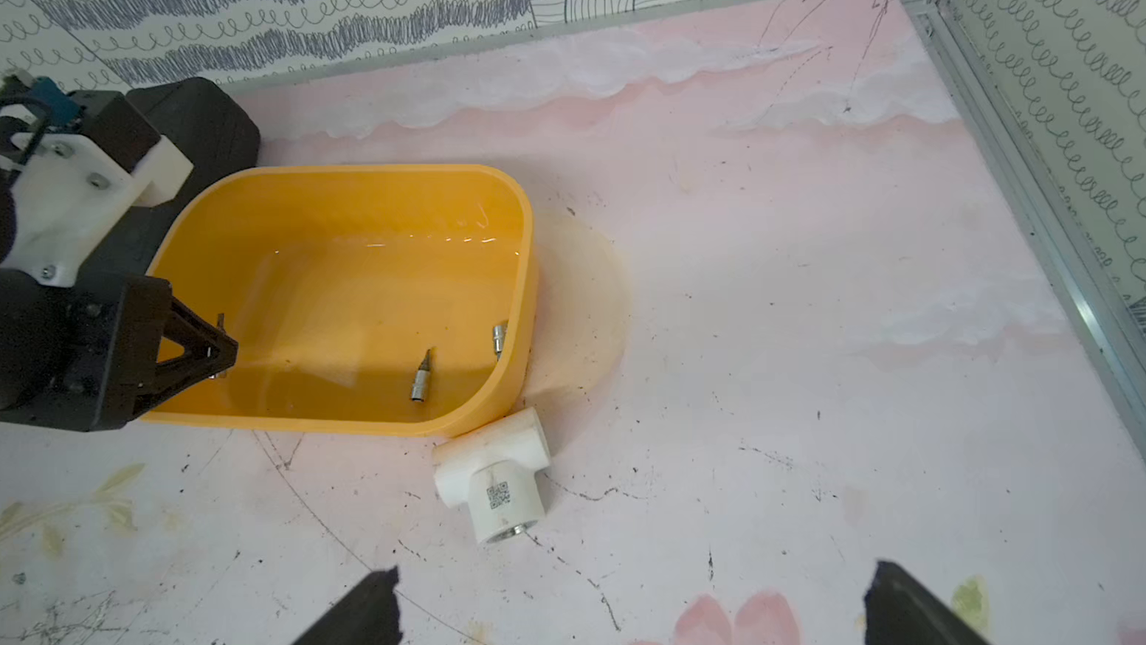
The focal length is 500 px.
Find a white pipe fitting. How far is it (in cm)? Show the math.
Location: (488, 462)
Edge pixels: (445, 503), (549, 459)
Apparent size = sqrt((549 - 445)**2 + (503 - 459)**2) = 113 px
Actual size ~ 5.9 cm
Distance from the camera = focal length * actual size / apparent size = 500 * 5.9 / 113 = 26.1 cm
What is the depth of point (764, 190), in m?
0.371
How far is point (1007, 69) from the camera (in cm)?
43.4
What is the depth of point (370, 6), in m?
0.458
